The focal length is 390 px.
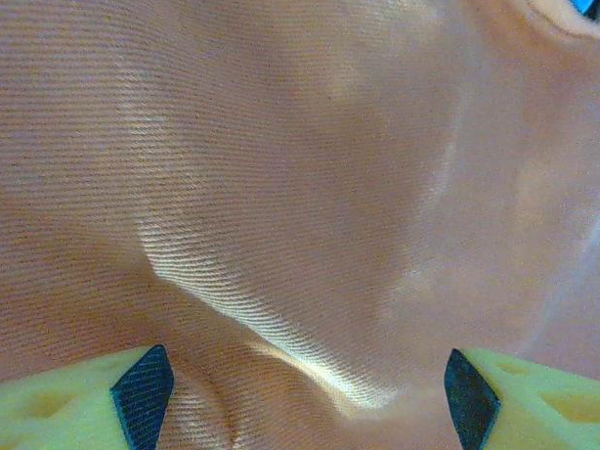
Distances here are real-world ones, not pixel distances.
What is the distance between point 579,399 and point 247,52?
0.114 metres

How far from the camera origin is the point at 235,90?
0.360 ft

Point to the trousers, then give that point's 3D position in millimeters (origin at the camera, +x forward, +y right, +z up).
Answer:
(303, 184), at (124, 1, 13)

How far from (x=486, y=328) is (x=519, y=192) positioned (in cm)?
7.0

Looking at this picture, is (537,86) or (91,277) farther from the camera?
(537,86)

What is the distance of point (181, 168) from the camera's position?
103 mm

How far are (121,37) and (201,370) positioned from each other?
0.295 feet

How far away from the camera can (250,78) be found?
0.368 feet

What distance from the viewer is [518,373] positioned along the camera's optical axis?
2.96 inches

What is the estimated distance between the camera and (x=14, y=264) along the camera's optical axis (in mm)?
85

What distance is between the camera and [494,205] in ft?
0.596

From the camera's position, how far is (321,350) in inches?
5.12

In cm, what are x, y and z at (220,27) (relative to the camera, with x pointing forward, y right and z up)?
(10.7, -2.2, 5.5)

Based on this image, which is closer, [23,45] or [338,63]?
[23,45]

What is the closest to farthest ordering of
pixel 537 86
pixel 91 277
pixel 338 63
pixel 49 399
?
pixel 49 399 < pixel 91 277 < pixel 338 63 < pixel 537 86

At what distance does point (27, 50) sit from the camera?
84 millimetres

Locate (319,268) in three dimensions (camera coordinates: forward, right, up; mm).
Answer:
(129, 6, -15)

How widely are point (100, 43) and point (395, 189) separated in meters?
0.104
